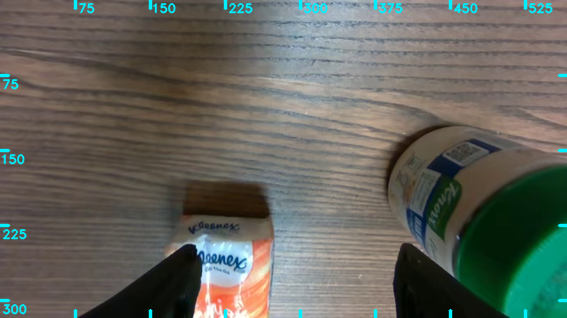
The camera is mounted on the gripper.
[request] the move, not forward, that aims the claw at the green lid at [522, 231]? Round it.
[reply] About 0.08 m to the right and 0.01 m up.
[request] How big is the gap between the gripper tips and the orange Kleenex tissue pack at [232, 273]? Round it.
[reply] My estimate: 0.06 m.
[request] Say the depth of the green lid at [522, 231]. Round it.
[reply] 0.09 m, roughly.
